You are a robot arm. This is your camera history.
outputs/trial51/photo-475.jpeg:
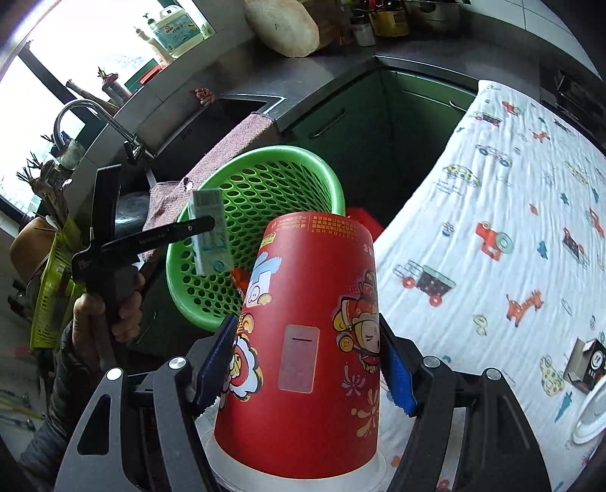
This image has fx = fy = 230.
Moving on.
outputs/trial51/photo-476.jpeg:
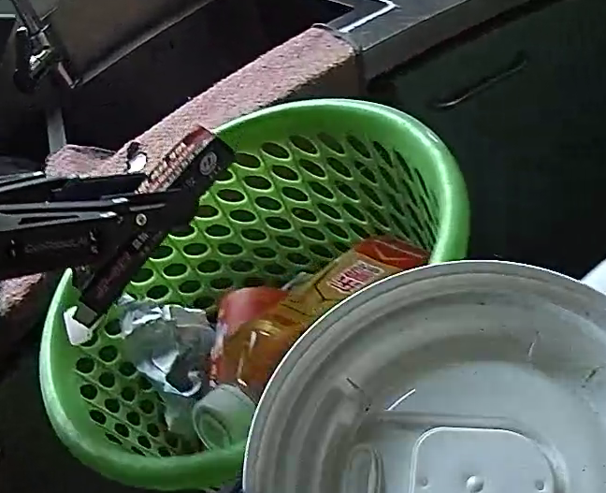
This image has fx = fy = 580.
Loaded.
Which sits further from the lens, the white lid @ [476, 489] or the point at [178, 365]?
point at [178, 365]
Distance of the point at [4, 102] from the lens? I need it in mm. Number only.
777
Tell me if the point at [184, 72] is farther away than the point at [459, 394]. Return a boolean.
True
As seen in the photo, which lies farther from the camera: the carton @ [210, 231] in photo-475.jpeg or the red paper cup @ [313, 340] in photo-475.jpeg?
carton
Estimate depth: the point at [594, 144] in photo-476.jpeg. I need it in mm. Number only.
692
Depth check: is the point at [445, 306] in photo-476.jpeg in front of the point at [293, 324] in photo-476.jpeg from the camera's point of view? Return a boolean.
True
